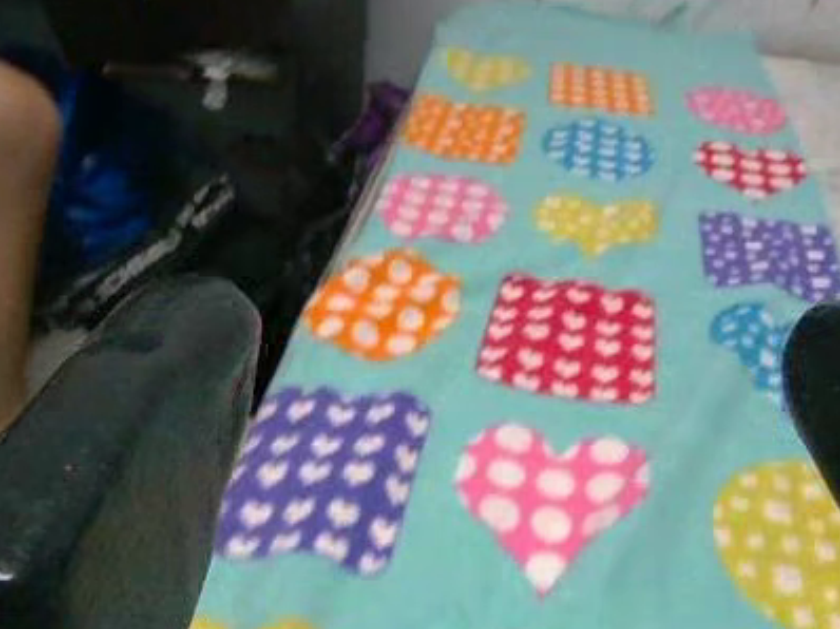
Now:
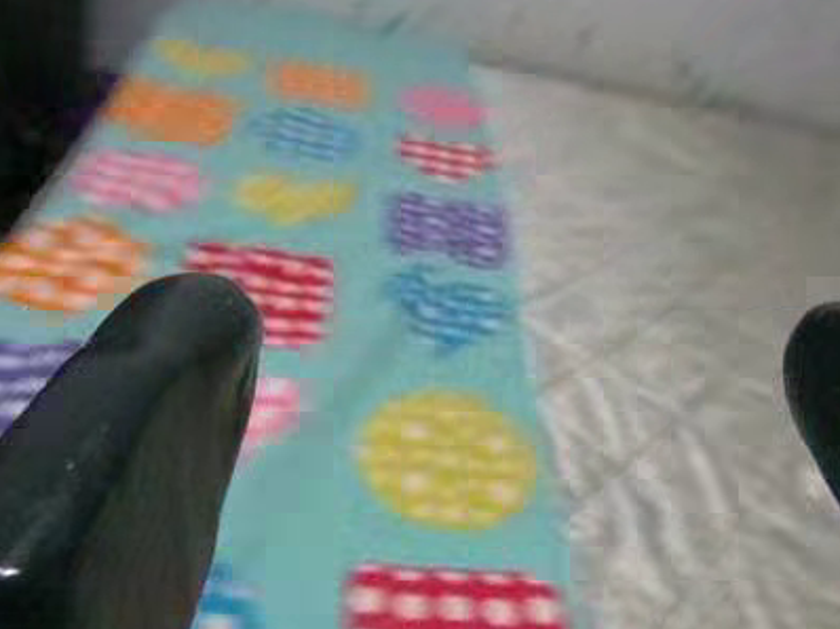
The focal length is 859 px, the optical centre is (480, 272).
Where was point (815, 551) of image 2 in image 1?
out of view
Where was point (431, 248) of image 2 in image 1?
[757, 278]
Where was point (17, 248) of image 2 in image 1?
[337, 287]
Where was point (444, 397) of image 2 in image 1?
[803, 469]
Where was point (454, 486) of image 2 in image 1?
[835, 588]
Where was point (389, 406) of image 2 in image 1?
[741, 479]
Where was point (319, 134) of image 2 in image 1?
[615, 146]
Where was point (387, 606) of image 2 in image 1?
out of view
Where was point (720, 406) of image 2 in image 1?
out of view
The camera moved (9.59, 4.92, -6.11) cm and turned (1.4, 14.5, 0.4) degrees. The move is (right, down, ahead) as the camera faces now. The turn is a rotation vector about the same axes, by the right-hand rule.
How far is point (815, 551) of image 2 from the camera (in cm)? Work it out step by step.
Match in image 1: out of view, so can't triangulate
Depth by eye ≈ 63.1 cm
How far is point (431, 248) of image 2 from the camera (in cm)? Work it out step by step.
Match in image 1: (757, 278)
Lens distortion: small
Without the rotation = (757, 278) rotated by (-1.4, -14.5, -0.4) degrees = (531, 297)
Parallax in x = 531 - 431 = 100 px
Pixels from centre = 531 - 480 = 51 px
Depth = (focal length · move right - pixels from centre · move ahead) / parallax = (859 · 9.59 - 51 · (-6.11)) / 100 = (8237.81 - (-311.61)) / 100 = 8549.42 / 100 = 85.5 cm
